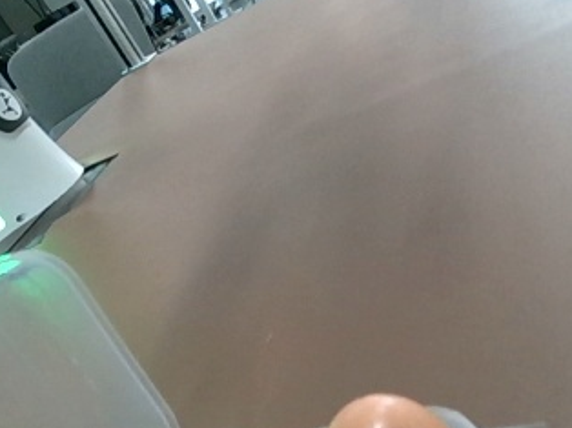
Determine the distance from the surface at (x=554, y=39) to the surface at (x=106, y=412). No need to be exact. 40 centimetres.
Depth to the surface at (x=492, y=277), please. No need to be exact. 30 centimetres.
Checking: how far is the surface at (x=106, y=412) from my camera right now? No need to be exact. 22 centimetres.
How far off is the surface at (x=272, y=99) from whoever took this picture? No need to be exact. 70 centimetres.
Estimate the depth separation of the surface at (x=554, y=39) relative to the surface at (x=516, y=352). No need to be exact. 22 centimetres.
